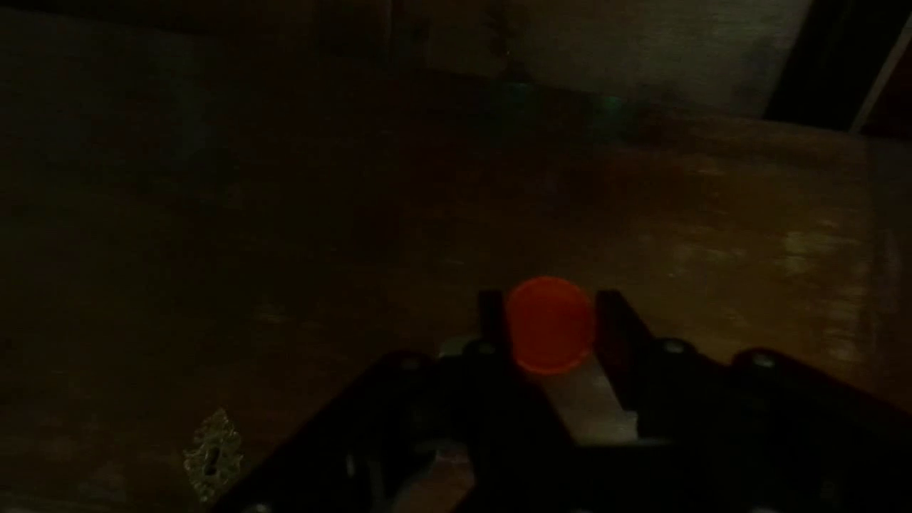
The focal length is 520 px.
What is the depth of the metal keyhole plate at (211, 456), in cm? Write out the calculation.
Physical size ≈ 3.8 cm
Edge pixels: (185, 470), (240, 445)
Size in pixels = √((240 - 185)² + (470 - 445)²) = 60 px
Depth = focal length · physical size / size in pixels = 520 · 3.8 / 60 = 32.9 cm
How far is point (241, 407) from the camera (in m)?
0.347
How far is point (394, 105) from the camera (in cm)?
38.8
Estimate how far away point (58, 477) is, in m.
0.340
